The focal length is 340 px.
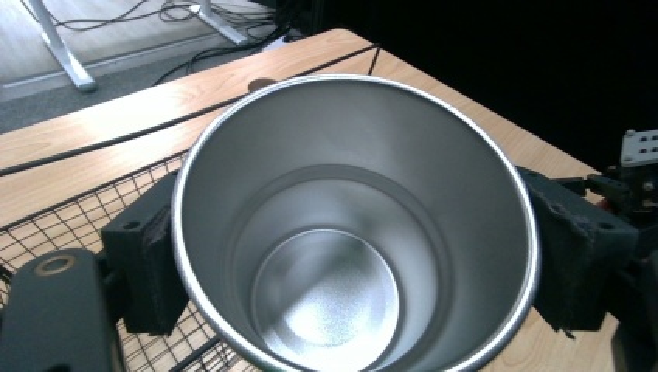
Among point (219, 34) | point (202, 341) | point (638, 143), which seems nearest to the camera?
point (202, 341)

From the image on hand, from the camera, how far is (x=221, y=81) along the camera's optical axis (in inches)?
18.93

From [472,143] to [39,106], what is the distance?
176.3 cm

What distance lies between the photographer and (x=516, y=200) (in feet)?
0.245

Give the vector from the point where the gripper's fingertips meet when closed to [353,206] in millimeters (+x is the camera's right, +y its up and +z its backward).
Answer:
(3, -11, -1)

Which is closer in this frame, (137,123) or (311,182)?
(311,182)

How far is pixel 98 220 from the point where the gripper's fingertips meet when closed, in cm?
29.8

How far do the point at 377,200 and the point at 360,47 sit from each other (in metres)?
0.561

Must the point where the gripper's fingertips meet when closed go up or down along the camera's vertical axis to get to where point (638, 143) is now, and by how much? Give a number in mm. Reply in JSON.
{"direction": "up", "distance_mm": 32}

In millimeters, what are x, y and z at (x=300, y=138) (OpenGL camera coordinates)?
(-8, 13, -95)

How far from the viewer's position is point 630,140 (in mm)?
293

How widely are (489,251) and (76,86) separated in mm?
1757

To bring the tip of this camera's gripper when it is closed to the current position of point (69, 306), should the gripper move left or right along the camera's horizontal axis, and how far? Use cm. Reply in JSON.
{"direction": "left", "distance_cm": 4.7}

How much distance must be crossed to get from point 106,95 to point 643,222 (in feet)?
5.660

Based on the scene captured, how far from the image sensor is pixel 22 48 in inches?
59.62

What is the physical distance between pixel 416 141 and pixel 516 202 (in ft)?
0.098

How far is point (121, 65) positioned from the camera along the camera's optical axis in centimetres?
158.1

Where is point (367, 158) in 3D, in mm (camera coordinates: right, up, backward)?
(11, 8, -101)

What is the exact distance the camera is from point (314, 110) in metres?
0.091

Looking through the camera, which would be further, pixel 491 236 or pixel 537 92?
pixel 537 92

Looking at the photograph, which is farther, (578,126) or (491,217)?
(578,126)

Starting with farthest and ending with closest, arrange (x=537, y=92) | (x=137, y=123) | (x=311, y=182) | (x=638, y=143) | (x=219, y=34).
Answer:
(x=219, y=34) → (x=537, y=92) → (x=137, y=123) → (x=638, y=143) → (x=311, y=182)

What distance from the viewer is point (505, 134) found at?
1.588 feet

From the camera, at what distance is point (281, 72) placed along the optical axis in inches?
20.40

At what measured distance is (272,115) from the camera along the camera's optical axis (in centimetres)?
8.6

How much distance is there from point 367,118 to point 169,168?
0.321 meters

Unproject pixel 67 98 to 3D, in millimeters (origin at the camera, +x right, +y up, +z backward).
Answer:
(-1090, 367, -1392)
